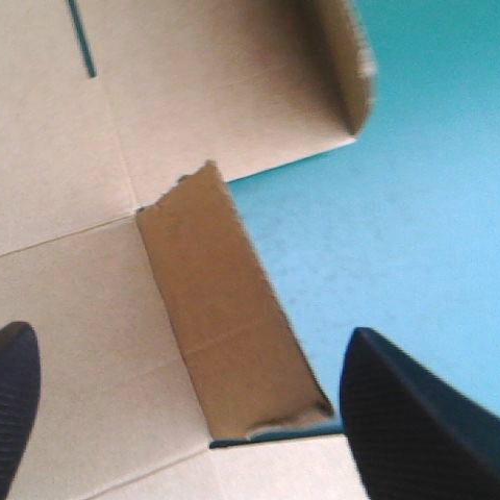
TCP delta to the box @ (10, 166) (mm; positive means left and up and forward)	(76, 20, 110)
